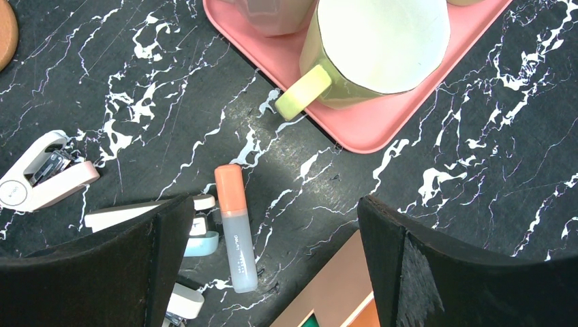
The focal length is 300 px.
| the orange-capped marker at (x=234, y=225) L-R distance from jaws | left 1.6 inches |
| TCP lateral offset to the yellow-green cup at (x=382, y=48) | right 2.5 inches |
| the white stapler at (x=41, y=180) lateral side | left |
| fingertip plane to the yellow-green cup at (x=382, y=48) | 3.1 inches |
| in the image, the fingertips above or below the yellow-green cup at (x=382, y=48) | below |
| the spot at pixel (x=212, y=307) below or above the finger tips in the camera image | below |
